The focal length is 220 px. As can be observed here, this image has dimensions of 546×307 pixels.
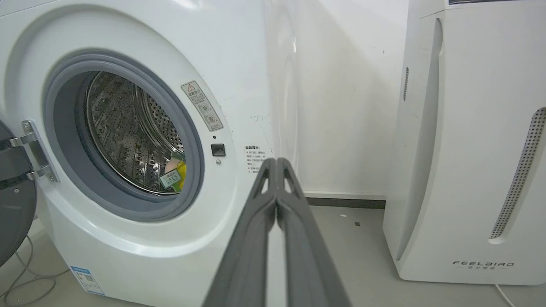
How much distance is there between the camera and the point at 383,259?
706mm

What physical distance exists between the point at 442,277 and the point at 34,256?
4.648ft

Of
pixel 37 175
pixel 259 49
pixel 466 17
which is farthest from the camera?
pixel 37 175

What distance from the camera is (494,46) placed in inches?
14.22

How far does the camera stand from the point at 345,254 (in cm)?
73.6

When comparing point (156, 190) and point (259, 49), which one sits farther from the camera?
point (156, 190)

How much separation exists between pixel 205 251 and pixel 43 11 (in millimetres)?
486

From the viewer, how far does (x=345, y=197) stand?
0.929 meters

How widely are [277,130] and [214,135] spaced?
106 millimetres

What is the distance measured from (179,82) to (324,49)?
0.561 metres

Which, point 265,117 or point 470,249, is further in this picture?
point 470,249

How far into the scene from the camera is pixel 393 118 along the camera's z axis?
0.774m

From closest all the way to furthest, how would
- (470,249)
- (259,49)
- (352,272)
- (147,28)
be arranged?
(259,49), (147,28), (470,249), (352,272)

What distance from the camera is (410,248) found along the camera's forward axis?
0.577 metres

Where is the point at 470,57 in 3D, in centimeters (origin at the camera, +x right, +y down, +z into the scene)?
(35.1, -17.0, 37.8)

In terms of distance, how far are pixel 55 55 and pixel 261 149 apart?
0.388 metres

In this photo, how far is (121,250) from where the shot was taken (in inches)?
19.94

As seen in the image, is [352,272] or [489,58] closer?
[489,58]

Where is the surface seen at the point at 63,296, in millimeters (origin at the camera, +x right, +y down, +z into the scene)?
(-662, 452, 661)

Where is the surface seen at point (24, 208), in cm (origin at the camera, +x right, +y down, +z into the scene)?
(-52.1, 11.6, 43.8)

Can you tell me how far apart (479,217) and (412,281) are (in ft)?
0.915

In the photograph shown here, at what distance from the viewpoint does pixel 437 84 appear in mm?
432

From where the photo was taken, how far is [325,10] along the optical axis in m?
0.693
